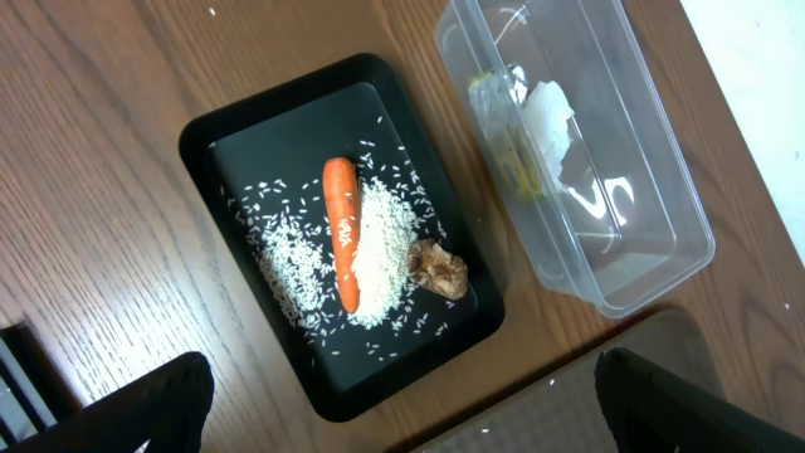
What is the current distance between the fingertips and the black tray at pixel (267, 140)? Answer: ~31.5 cm
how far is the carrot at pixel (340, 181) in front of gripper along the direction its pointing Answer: ~26.3 cm
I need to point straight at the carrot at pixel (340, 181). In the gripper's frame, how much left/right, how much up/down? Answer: left: 5.6 cm; down: 4.8 cm
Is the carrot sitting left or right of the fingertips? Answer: left
